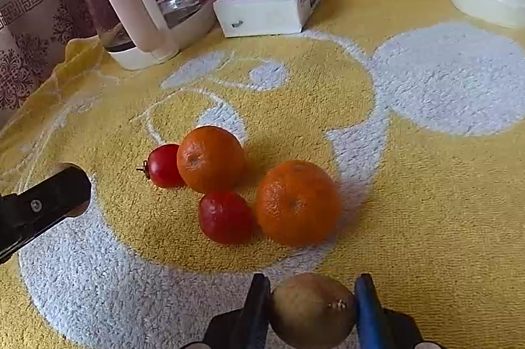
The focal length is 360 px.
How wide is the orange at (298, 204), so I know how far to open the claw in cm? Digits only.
3.9
